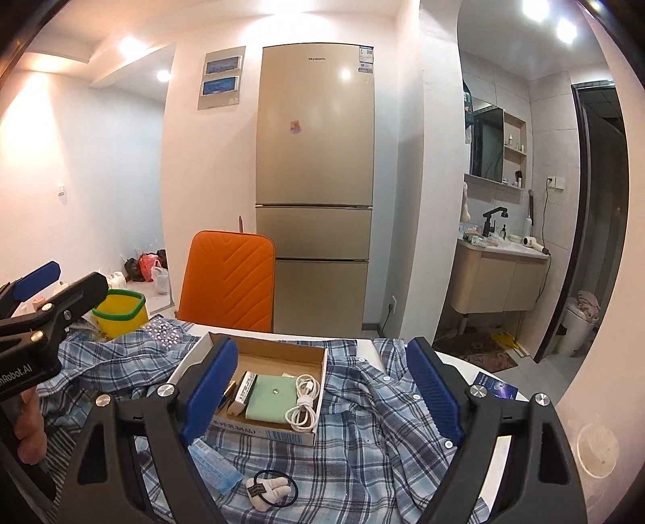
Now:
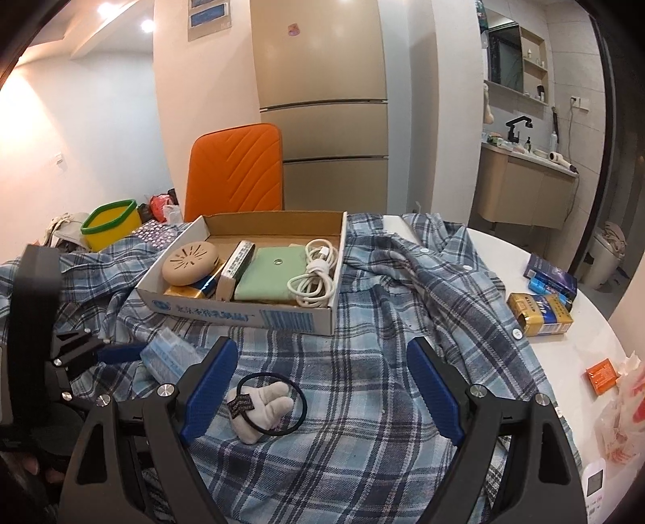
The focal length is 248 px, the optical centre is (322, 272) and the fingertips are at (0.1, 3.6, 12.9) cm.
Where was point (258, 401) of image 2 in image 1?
[268, 487]
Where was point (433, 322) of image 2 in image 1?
[385, 438]
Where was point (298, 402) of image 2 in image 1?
[292, 487]
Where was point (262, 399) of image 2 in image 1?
[270, 486]
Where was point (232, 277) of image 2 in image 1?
[243, 402]
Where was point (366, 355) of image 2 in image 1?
[336, 462]
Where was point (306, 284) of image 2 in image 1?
[297, 413]
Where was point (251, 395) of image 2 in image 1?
[264, 484]
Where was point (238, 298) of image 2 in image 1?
[248, 418]
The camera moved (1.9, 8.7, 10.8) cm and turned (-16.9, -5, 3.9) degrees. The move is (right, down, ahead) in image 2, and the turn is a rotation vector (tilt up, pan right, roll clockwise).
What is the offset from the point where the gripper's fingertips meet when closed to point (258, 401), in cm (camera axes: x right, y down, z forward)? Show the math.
Match in image 1: (268, 487)
Lens distortion: too large to triangulate
Estimated depth ~ 15.6 cm
Right of the camera ~ -4.6 cm
Down from the camera ~ 9.2 cm
Offset = (right, down, depth) - fingertips = (-4.6, 9.2, 15.6) - (0.1, 3.6, 12.9) = (-4.7, 5.6, 2.7) cm
Between the fingers? no
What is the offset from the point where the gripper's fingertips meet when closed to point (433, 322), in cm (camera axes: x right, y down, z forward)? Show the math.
Match in image 1: (385, 438)
Lens distortion: too large to triangulate
Estimated depth ~ 22.2 cm
Right of the camera ~ 10.9 cm
Down from the camera ~ 4.9 cm
Offset = (right, down, depth) - fingertips = (10.9, 4.9, 22.2) - (0.1, 3.6, 12.9) = (10.8, 1.3, 9.3) cm
Between the fingers? no
